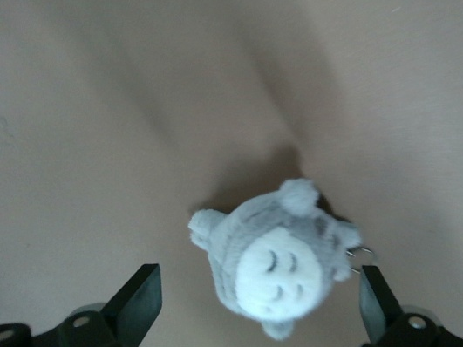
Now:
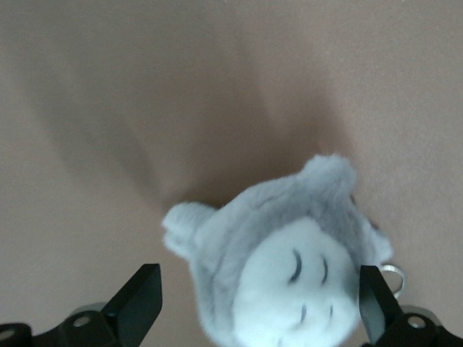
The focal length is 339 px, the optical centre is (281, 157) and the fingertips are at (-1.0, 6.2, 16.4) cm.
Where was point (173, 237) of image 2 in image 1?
[197, 236]
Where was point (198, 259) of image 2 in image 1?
[212, 253]
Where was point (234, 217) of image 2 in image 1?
[231, 227]
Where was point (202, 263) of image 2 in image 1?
[215, 257]
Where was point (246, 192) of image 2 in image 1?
[243, 205]
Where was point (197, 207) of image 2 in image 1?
[212, 213]
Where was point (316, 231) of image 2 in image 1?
[286, 236]
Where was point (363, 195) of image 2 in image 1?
[335, 196]
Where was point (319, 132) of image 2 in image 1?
[297, 155]
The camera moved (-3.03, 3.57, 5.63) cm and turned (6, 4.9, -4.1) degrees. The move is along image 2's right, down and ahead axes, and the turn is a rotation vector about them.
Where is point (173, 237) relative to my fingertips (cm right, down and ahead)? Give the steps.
Match in image 1: (197, 236)
Lens distortion: small
With the camera's turn undone = (197, 236) rotated by (-6, -4.9, 4.1) degrees = (155, 269)
Parallax in y = 269 - 237 = 32 px
Pixels from centre = 269 - 157 = 112 px
Depth = (focal length * move down - pixels from centre * move ahead) / parallax = (339 * 3.57 - 112 * 5.63) / 32 = (1210.23 - 630.56) / 32 = 579.67 / 32 = 18.1 cm
Right of the camera = (x - centre x) * depth / focal length = (173 - 281) * 18.1 / 339 = -5.8 cm
Down from the camera = (y - centre y) * depth / focal length = (237 - 157) * 18.1 / 339 = 4.3 cm
Offset = (right, down, depth) - fingertips = (-5.8, 4.3, 18.1) - (-1.0, 6.2, 16.4) = (-4.8, -1.9, 1.7) cm
Between the fingers? no
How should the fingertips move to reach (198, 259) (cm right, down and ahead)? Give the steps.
Match in image 1: (212, 253)
Lens distortion: small
With the camera's turn undone = (212, 253) rotated by (-6, -4.9, 4.1) degrees = (170, 289)
Parallax in y = 289 - 259 = 30 px
Pixels from centre = 289 - 157 = 132 px
Depth = (focal length * move down - pixels from centre * move ahead) / parallax = (339 * 3.57 - 132 * 5.63) / 30 = (1210.23 - 743.16) / 30 = 467.07 / 30 = 15.6 cm
Right of the camera = (x - centre x) * depth / focal length = (198 - 281) * 15.6 / 339 = -3.8 cm
Down from the camera = (y - centre y) * depth / focal length = (259 - 157) * 15.6 / 339 = 4.7 cm
Offset = (right, down, depth) - fingertips = (-3.8, 4.7, 15.6) - (-1.0, 6.2, 16.4) = (-2.8, -1.5, -0.8) cm
Between the fingers? maybe
